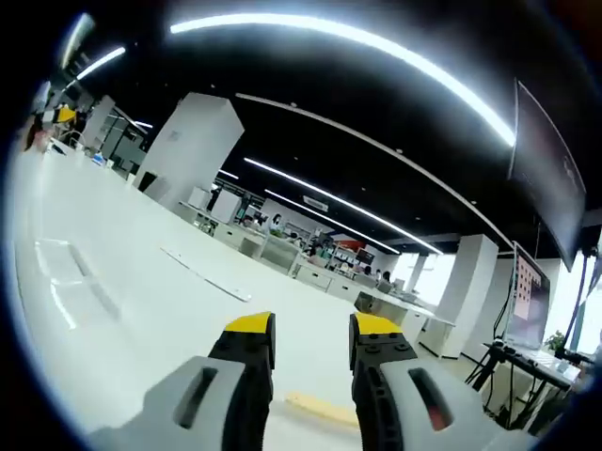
If I'm looking through this camera, how far away is the spot at pixel (463,286)?
about 300 cm

How far from the spot at pixel (441,308) is the spot at pixel (245,163)?
about 577 cm

distance the spot at pixel (222,176) and the spot at pixel (304,178)
about 215 cm

Of the two, the spot at pixel (304,178) and the spot at pixel (441,308), which is closest to the camera?
the spot at pixel (441,308)

